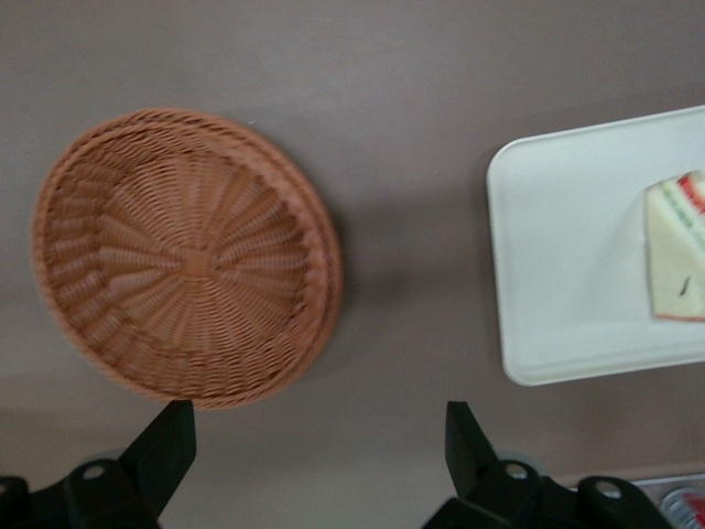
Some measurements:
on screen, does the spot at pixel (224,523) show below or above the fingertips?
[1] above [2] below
[2]
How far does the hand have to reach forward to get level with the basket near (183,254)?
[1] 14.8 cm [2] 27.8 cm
[2]
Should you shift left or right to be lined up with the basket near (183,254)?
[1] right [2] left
[2]
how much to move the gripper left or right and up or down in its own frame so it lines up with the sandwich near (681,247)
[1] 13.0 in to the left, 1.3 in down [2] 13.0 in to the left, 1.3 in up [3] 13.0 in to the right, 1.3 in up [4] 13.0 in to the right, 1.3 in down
[3]
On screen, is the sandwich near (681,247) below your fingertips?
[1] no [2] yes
[1]
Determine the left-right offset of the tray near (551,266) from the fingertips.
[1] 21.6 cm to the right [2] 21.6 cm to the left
[1]
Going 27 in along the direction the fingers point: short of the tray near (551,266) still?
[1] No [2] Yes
[1]
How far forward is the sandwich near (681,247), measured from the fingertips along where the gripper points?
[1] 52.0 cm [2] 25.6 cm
[2]
